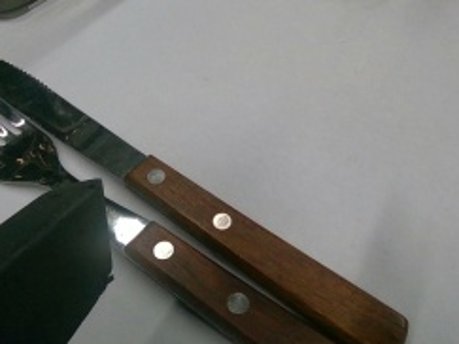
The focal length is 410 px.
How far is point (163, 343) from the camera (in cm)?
11.3
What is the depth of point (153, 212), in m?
0.136
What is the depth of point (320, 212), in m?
0.143
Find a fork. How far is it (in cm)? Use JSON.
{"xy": [12, 152], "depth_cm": 14.2}
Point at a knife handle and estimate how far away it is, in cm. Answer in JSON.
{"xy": [359, 322], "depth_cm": 11.1}
